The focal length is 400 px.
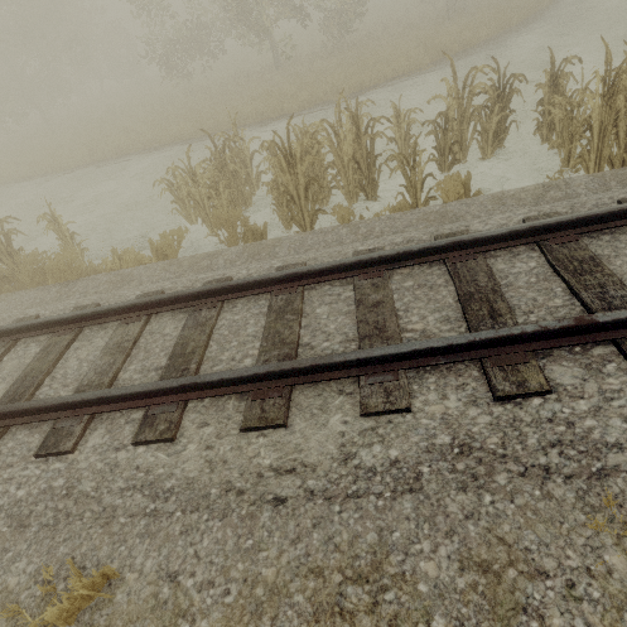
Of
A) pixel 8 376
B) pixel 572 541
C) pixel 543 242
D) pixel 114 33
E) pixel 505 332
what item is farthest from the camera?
pixel 114 33

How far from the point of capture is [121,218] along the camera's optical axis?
11.6 meters

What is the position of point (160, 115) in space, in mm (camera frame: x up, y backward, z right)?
(9445, -20246, -7303)

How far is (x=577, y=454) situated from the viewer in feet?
8.27

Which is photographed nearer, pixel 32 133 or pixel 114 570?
pixel 114 570

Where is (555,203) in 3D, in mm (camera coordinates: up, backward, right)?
(1324, -4934, 2963)

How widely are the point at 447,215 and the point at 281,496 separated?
14.2ft

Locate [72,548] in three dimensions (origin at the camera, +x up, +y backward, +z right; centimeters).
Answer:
(-179, -301, -182)

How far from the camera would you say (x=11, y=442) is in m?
3.92

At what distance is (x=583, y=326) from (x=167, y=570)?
3454 millimetres

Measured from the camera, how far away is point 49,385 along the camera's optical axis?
178 inches

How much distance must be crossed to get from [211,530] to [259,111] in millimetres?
16943

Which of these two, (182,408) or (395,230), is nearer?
(182,408)

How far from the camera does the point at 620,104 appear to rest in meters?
5.50

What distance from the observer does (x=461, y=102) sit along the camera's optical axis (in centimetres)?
779

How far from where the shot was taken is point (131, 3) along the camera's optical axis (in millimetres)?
19502

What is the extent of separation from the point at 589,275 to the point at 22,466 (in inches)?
212

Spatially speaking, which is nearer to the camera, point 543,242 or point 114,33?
point 543,242

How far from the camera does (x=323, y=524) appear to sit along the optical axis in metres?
2.66

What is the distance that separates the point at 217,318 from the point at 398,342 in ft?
7.16

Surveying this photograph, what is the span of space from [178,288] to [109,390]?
2066mm

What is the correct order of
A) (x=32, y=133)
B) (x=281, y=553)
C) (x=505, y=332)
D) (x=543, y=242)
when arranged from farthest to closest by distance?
(x=32, y=133) > (x=543, y=242) > (x=505, y=332) > (x=281, y=553)

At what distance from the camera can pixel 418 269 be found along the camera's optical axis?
447 cm
